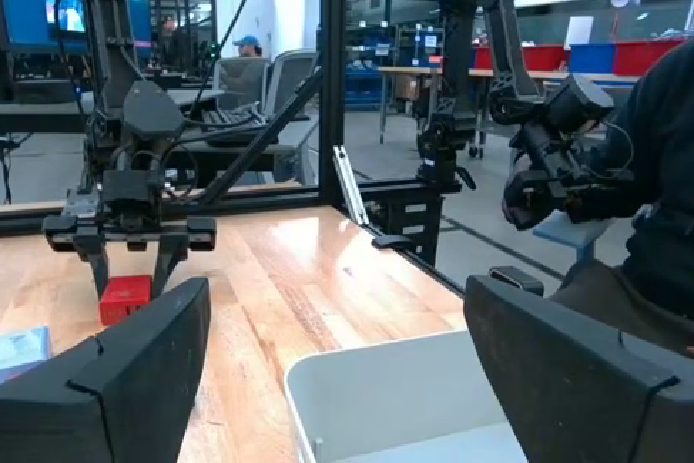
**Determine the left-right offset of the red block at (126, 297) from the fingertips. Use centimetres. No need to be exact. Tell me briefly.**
Roughly 18 cm to the left.

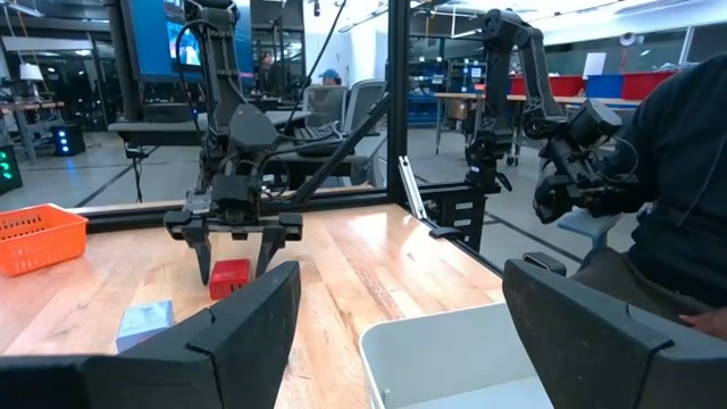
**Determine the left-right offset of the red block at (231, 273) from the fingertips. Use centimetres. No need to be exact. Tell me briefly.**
Roughly 18 cm to the left.

